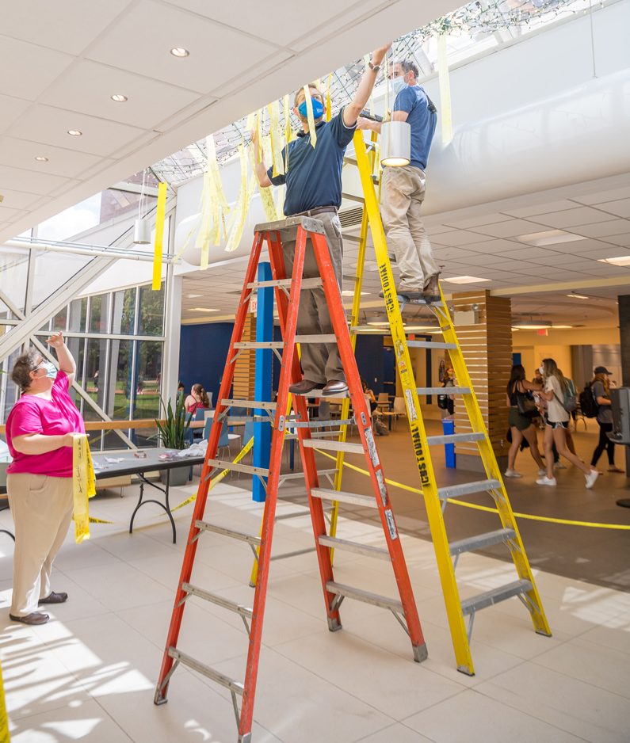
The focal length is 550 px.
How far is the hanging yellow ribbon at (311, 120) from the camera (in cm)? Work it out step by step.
Edge pixels: (308, 85), (313, 146)
Actual size ≈ 31.3 cm
Size in the image = √((313 - 308)² + (146 - 85)²) = 61 px
Depth = focal length × actual size / size in the image = 550 × 31.3 / 61 = 282.2 cm
